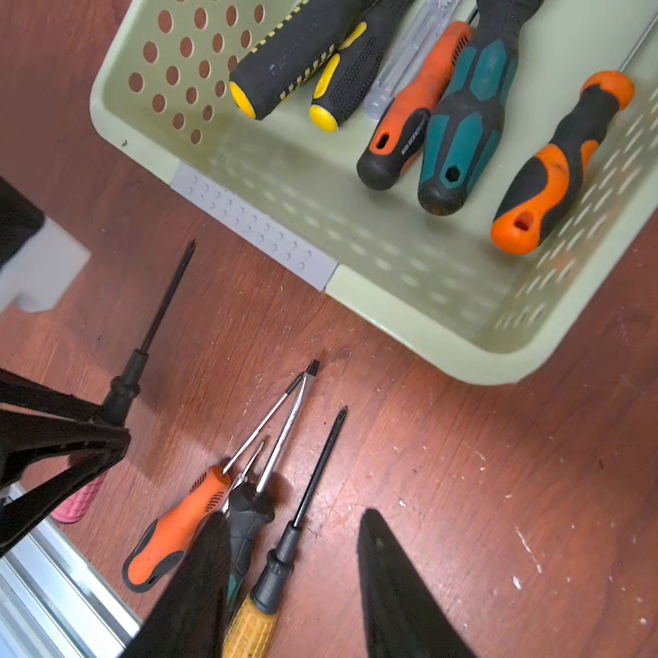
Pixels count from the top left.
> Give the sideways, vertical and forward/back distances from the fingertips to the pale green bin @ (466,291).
0.08 m to the right, 0.02 m up and 0.11 m forward
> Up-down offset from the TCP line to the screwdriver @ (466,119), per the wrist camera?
0.09 m up
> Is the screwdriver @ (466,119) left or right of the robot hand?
right
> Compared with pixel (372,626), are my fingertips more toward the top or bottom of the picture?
top
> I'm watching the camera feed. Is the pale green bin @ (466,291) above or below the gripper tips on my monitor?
above
